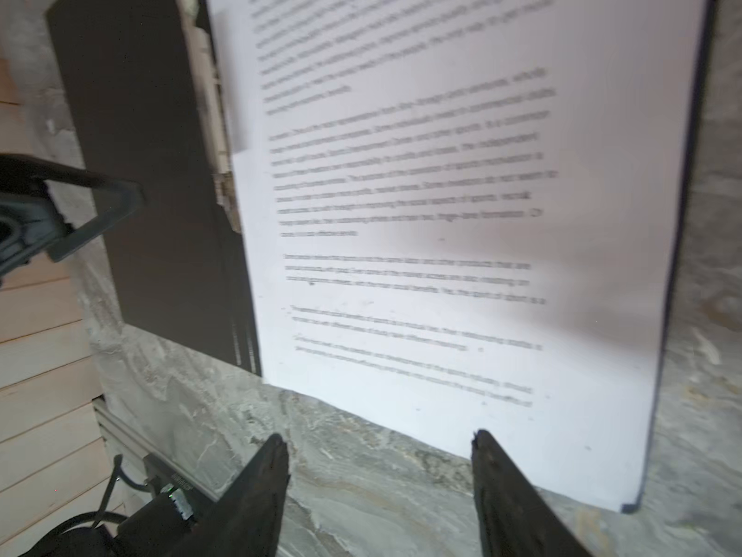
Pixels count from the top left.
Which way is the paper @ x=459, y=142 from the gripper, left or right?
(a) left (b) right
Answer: b
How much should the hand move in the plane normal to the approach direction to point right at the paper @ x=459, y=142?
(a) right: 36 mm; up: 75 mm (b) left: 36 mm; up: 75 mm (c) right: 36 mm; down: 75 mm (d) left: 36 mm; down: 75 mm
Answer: a
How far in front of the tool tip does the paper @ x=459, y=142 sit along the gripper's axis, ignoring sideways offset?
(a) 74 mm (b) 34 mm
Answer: a
